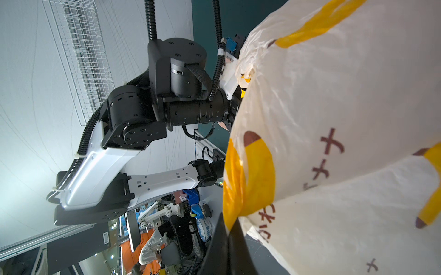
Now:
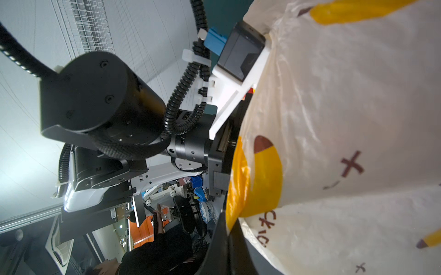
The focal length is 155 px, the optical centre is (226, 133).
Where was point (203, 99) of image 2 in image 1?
moved
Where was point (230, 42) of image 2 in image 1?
moved
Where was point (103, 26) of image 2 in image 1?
[101, 53]
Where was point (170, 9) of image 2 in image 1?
[164, 35]
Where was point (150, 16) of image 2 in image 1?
[145, 42]
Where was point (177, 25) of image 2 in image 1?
hidden
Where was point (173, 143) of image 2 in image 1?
moved
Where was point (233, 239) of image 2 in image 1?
on the gripper
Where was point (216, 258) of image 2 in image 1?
on the gripper
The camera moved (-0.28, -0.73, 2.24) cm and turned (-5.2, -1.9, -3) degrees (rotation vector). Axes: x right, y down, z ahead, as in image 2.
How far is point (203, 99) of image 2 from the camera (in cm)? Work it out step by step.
Match in image 1: it moved, so can't triangulate
Depth by eye ~ 15.2 cm
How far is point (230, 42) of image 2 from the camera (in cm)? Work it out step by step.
Match in image 1: it moved, so can't triangulate
Depth by eye ~ 10.5 cm
